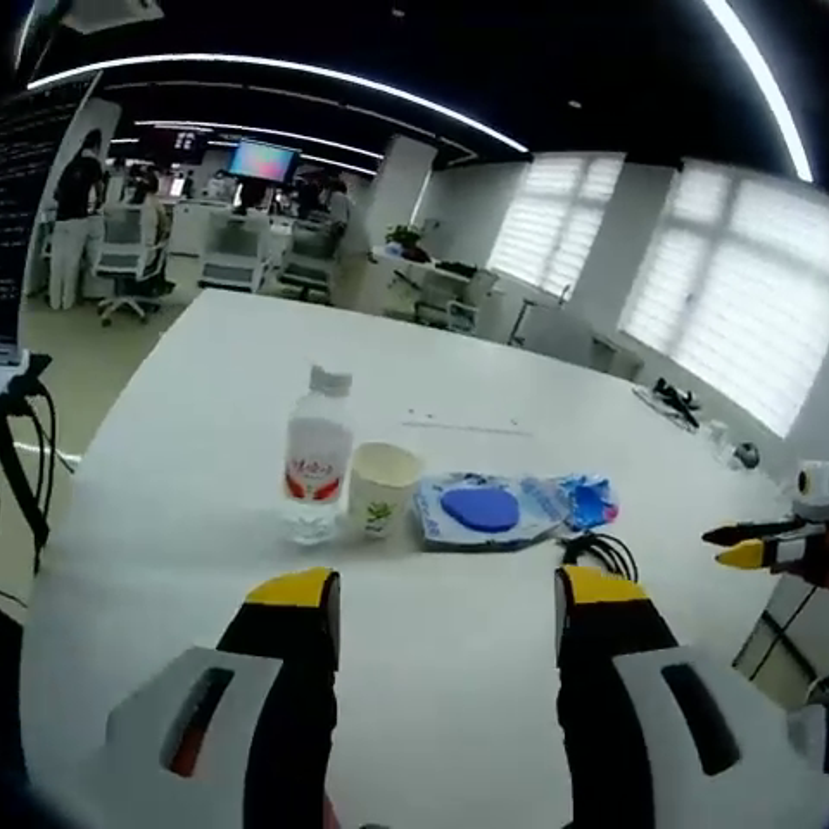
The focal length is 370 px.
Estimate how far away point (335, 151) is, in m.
4.96
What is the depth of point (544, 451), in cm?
67.8
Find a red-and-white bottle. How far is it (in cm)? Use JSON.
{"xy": [322, 439], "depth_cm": 26.7}
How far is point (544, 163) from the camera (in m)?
4.02
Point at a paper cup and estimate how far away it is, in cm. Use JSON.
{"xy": [384, 467], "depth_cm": 33.7}
